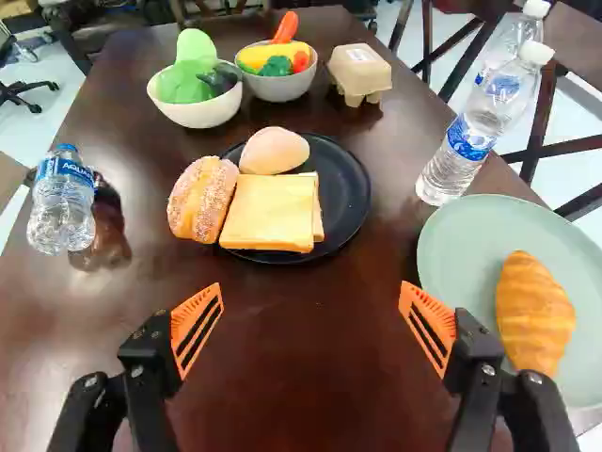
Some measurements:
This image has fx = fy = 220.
<question>Please report the distance between the lens and the point at (66, 197). Measure in m. Reply in plain English.</question>
<answer>Along the camera's viewing axis, the point at (66, 197) is 0.27 meters out.</answer>
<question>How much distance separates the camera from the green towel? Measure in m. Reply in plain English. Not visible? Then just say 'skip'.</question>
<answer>skip</answer>
<question>Give the pixel coordinates of a smooth roll. Not visible? Then just say 'skip'.</question>
<answer>(274, 150)</answer>
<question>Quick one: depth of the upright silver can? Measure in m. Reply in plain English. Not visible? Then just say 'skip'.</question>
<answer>skip</answer>
<question>How far from the camera would you say the black plate is? Measure in m. Reply in plain English. Not visible? Then just say 'skip'.</question>
<answer>In this image, the depth of the black plate is roughly 0.33 meters.</answer>
<question>I'd like the distance from the camera to the pale green plate. Measure in m. Reply in plain English. Not visible? Then just say 'skip'.</question>
<answer>From where the picture was taken, the pale green plate is about 0.29 meters away.</answer>
